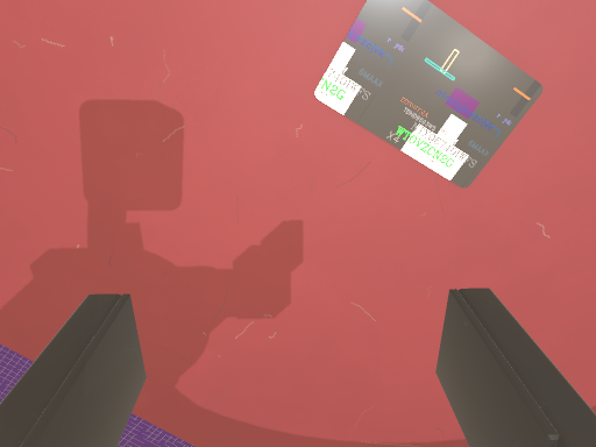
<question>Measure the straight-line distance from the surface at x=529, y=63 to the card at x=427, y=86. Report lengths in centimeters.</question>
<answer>4.4 cm</answer>
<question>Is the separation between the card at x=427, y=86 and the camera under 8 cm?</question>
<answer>Nope</answer>
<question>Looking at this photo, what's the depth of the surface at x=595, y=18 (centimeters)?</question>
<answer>16.8 cm</answer>
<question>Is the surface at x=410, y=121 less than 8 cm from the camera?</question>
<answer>Nope</answer>
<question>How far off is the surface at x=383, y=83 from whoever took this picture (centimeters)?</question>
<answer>17.3 cm</answer>
